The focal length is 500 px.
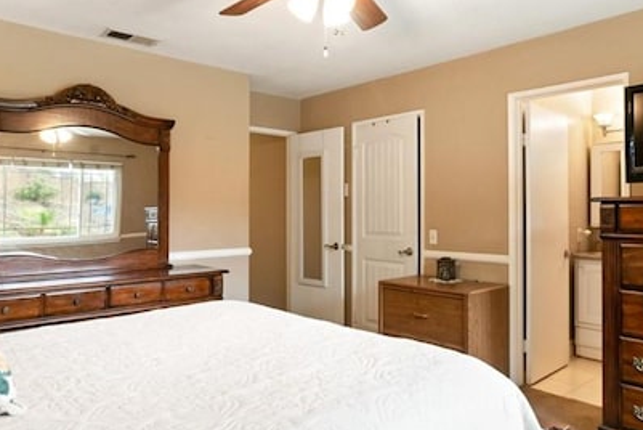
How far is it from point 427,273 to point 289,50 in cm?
207

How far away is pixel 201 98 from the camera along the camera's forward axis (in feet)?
13.5

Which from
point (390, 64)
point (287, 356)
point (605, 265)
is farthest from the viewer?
point (390, 64)

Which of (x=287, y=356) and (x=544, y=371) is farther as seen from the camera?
(x=544, y=371)

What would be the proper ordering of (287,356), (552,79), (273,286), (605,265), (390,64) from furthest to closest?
(273,286) → (390,64) → (552,79) → (605,265) → (287,356)

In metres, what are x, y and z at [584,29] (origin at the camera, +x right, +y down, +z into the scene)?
(1.69, -1.19, 3.07)

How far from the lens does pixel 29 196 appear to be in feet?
10.9

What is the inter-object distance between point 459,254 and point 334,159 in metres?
1.59

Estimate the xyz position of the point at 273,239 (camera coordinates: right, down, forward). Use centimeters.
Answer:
(-52, 27, 557)

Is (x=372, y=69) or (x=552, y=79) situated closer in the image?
(x=552, y=79)

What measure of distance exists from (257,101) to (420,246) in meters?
2.19

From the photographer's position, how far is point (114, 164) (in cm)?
365

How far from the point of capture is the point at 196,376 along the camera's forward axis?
4.94ft

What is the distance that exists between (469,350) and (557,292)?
45.0 inches

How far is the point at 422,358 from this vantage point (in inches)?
63.1

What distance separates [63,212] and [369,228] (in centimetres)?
243

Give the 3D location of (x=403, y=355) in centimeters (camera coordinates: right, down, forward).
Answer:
(27, 46, 164)

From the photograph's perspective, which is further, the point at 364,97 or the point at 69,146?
the point at 364,97

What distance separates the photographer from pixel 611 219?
2.56m

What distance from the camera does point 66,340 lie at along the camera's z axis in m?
1.95

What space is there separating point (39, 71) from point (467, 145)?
305 cm

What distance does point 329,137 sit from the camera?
15.8ft

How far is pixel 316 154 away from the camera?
4998 mm
